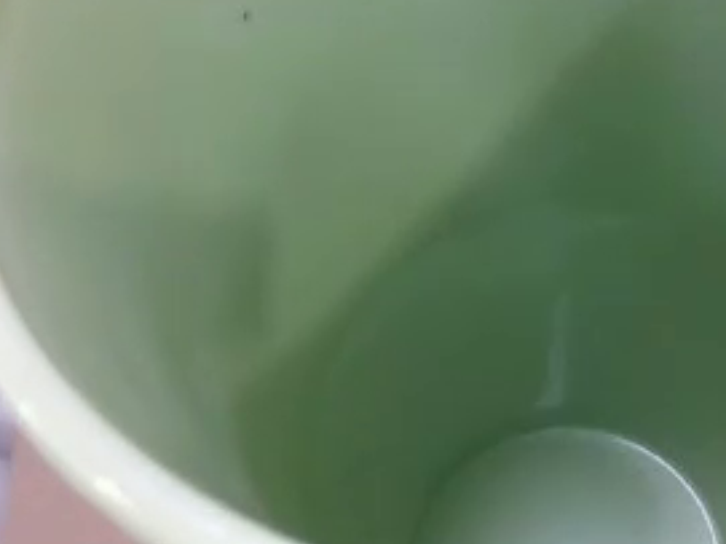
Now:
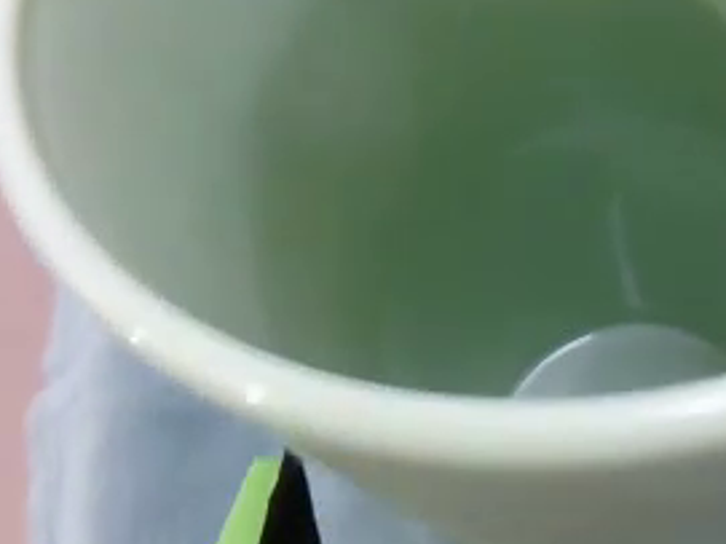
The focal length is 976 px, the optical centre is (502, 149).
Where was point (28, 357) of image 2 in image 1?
out of view
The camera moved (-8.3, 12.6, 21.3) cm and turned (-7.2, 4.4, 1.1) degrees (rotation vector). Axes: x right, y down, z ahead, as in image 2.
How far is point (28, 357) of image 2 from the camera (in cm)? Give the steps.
Match in image 1: out of view, so can't triangulate
Depth by eye ~ 23.4 cm
